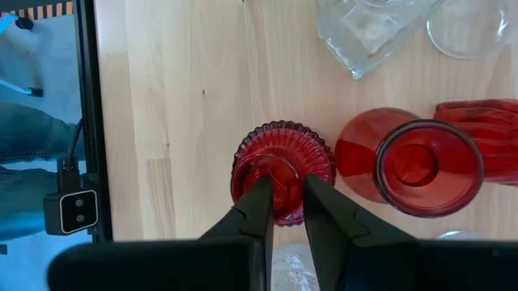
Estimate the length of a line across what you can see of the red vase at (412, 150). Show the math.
Actual size ≈ 3.9 cm
Endpoints: (394, 206), (423, 120)
Size in the image = √((423 - 394)² + (206 - 120)²) = 91 px
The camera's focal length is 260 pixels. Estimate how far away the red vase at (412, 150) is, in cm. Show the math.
Distance from the camera = focal length · actual size / size in the image = 260 · 3.9 / 91 = 11.1 cm
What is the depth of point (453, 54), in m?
0.195
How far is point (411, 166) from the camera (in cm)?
12.3
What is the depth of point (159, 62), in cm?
30.7
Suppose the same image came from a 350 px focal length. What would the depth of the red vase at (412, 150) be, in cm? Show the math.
Distance from the camera = focal length · actual size / size in the image = 350 · 3.9 / 91 = 15.0 cm
